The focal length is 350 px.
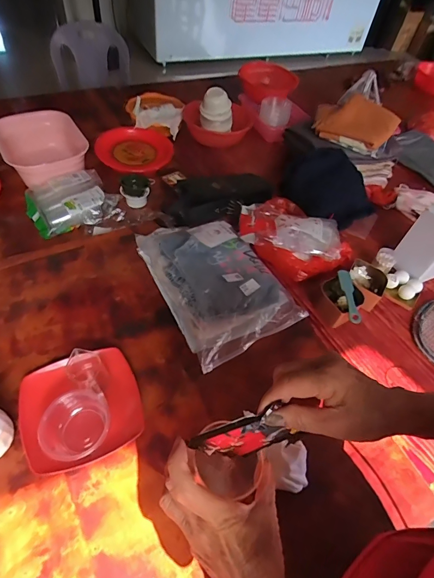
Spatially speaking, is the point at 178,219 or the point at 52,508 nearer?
the point at 52,508

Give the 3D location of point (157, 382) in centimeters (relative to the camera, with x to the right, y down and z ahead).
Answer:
(-12.1, 19.0, 70.7)

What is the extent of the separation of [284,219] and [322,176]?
0.213 m

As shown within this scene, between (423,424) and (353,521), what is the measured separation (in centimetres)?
44.8

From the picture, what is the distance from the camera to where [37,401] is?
635 mm

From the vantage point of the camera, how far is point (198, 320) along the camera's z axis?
78.7cm

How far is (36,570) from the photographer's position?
1.696ft

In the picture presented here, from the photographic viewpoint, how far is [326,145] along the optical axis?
3.511 ft

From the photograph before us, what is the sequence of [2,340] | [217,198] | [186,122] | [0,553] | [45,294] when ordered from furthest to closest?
[186,122]
[217,198]
[45,294]
[2,340]
[0,553]

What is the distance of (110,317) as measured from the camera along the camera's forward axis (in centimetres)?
79.3

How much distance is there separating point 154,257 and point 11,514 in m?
0.580

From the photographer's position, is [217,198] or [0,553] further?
[217,198]

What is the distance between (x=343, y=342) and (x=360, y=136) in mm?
651

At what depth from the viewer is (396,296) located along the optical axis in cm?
92.2

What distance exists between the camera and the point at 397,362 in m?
0.803

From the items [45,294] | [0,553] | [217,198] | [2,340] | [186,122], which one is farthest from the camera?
[186,122]

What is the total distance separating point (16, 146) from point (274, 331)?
0.961m

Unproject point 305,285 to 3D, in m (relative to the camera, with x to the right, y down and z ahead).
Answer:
(0.230, -0.009, 0.904)

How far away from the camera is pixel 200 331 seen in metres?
0.775

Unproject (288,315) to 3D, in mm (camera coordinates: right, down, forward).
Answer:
(169, 64, 827)

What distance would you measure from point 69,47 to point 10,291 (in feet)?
4.379

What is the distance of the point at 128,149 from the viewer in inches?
45.59

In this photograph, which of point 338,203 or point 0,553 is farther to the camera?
point 338,203
